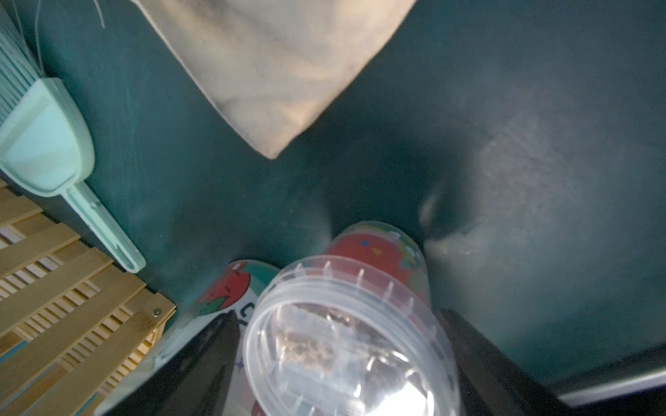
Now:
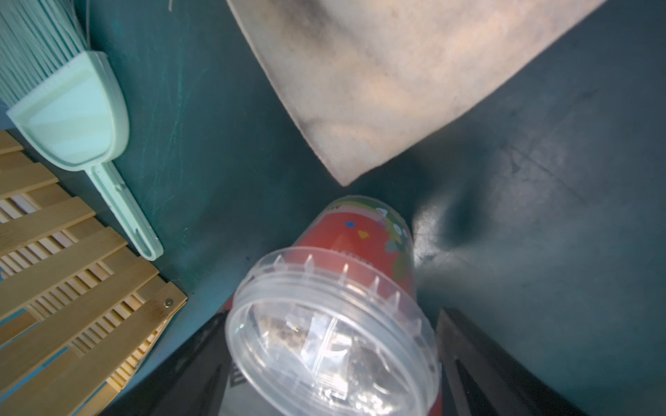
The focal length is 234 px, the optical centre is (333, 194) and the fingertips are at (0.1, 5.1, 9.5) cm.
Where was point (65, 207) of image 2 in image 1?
[50, 234]
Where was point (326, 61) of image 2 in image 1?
[234, 45]
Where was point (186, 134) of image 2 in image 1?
[142, 142]
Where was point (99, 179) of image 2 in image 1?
[75, 201]
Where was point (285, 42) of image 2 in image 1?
[198, 36]
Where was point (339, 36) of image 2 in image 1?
[239, 19]
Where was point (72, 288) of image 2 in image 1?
[59, 307]
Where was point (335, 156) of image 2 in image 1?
[252, 129]
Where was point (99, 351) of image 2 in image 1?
[89, 364]
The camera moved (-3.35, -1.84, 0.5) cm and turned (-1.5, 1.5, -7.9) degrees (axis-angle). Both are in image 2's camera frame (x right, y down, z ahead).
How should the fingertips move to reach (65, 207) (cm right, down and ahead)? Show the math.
Same point in image 1: (50, 234)
Lens distortion: small
Without the rotation = (50, 234) rotated by (1.5, -1.5, 7.9) degrees = (32, 188)
Parallax in x = 32 - 65 = -33 px
Pixels from centre = 32 - 333 = -301 px
Depth = (focal length * move right - pixels from centre * move ahead) / parallax = (234 * (-3.35) - (-301) * 0.5) / (-33) = (-783.9 - (-150.5)) / (-33) = -633.4 / (-33) = 19.2 cm
Right of the camera = (x - centre x) * depth / focal length = (65 - 333) * 19.2 / 234 = -22.0 cm
Down from the camera = (y - centre y) * depth / focal length = (207 - 194) * 19.2 / 234 = 1.1 cm
From the fingertips = (right, down, depth) - fingertips = (-22.0, 1.1, 19.2) - (0.1, 5.1, 9.5) = (-22.1, -4.0, 9.7) cm
If I closed now, would that point be between the fingertips? no
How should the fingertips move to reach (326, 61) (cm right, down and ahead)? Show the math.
Same point in image 1: (234, 45)
Lens distortion: small
Without the rotation = (234, 45) rotated by (1.5, -1.5, 7.9) degrees = (247, 22)
Parallax in x = 247 - 326 = -79 px
Pixels from centre = 247 - 333 = -86 px
Depth = (focal length * move right - pixels from centre * move ahead) / parallax = (234 * (-3.35) - (-86) * 0.5) / (-79) = (-783.9 - (-43)) / (-79) = -740.9 / (-79) = 9.4 cm
Right of the camera: about -0.3 cm
Down from the camera: about -5.0 cm
From the fingertips = (right, down, depth) - fingertips = (-0.3, -5.0, 9.4) - (0.1, 5.1, 9.5) = (-0.4, -10.1, -0.1) cm
If I closed now, would that point be between the fingertips? no
